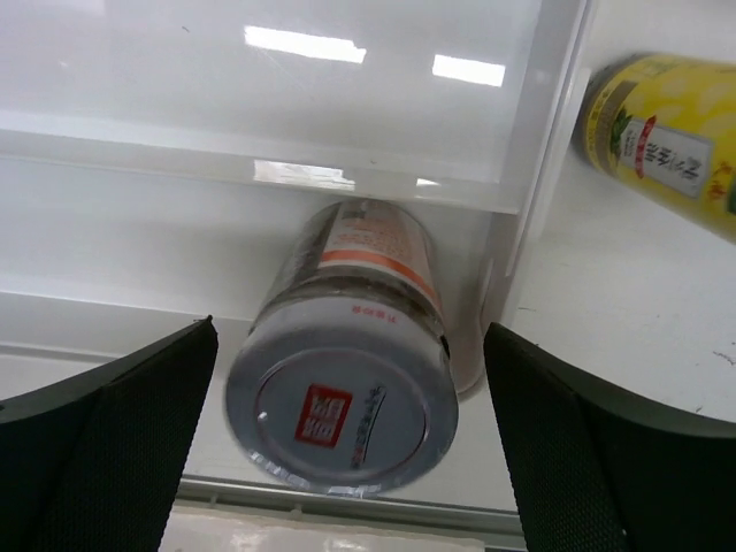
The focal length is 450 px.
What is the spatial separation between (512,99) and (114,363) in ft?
0.51

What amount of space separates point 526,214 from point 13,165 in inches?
8.18

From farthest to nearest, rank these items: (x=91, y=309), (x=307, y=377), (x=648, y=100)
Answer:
(x=91, y=309), (x=648, y=100), (x=307, y=377)

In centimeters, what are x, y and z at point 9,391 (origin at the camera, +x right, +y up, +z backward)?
(-20.8, -6.3, -25.8)

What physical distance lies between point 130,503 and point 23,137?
6.39 inches

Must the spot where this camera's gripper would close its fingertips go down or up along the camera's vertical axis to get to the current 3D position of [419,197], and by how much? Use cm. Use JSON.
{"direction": "up", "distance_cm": 5.2}

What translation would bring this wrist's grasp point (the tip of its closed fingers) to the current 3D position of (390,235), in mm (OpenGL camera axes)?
(14, 33, -6)

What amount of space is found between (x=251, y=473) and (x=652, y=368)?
24.4cm

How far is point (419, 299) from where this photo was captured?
0.13 m

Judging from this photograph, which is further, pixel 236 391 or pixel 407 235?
pixel 407 235

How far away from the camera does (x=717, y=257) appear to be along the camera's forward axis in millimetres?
203

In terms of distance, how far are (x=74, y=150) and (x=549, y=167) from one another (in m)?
0.18

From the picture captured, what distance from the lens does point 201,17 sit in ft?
0.52

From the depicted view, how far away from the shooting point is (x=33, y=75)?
170mm

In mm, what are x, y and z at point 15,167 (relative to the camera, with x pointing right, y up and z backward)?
(-148, 49, -187)

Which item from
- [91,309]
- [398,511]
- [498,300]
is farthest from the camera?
[398,511]

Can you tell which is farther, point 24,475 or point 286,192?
point 286,192

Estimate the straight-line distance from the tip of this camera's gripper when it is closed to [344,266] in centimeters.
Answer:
3.1

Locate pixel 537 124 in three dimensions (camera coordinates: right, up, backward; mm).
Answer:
(62, 58, -165)

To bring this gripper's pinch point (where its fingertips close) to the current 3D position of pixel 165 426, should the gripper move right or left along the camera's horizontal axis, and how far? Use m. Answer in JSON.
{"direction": "left", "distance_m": 0.045}

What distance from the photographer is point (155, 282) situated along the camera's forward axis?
0.21 m

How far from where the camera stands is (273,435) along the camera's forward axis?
119 millimetres

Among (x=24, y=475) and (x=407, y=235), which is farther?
(x=407, y=235)

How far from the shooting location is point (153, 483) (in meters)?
0.11

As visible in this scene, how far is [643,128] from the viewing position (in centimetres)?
13.0

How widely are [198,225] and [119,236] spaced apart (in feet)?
0.12

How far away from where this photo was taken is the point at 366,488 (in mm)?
127
